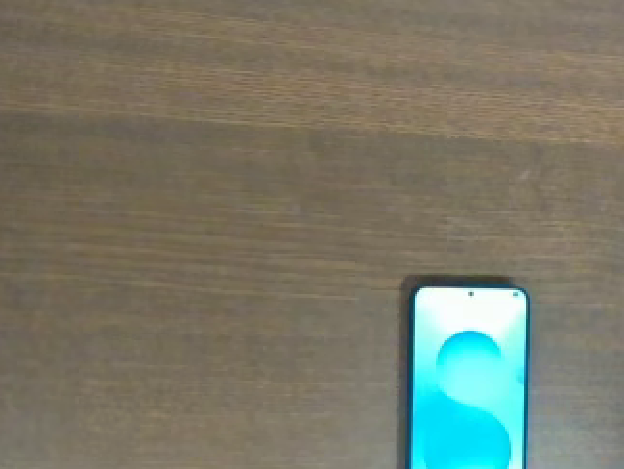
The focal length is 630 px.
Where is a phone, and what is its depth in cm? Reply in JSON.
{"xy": [467, 443], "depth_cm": 38.9}
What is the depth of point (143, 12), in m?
0.378
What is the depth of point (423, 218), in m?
0.397
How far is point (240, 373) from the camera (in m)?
0.383
